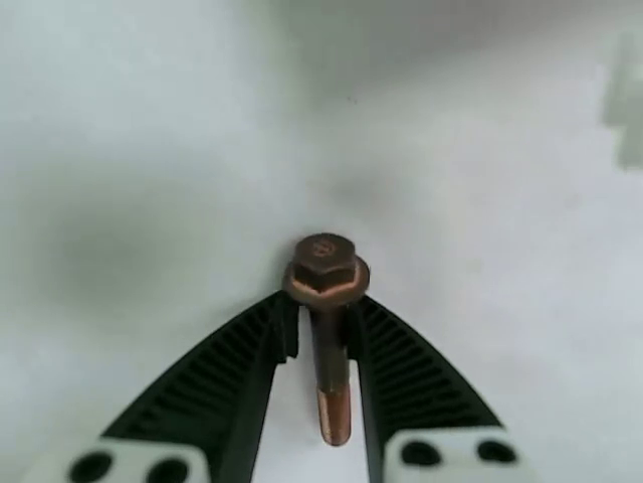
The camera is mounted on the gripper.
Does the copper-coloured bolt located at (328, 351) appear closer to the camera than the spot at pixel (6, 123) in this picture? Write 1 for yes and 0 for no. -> 0
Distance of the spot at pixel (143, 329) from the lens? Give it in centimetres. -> The depth of the spot at pixel (143, 329) is 13.5 cm.
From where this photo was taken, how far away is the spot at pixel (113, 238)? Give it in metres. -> The depth of the spot at pixel (113, 238) is 0.121 m.
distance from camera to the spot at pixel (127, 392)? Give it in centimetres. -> Along the camera's viewing axis, the spot at pixel (127, 392) is 14.7 cm out.
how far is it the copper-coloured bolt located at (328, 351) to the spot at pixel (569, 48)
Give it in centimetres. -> The copper-coloured bolt located at (328, 351) and the spot at pixel (569, 48) are 9.4 cm apart.
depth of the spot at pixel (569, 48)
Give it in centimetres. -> The spot at pixel (569, 48) appears at a camera distance of 9.9 cm.
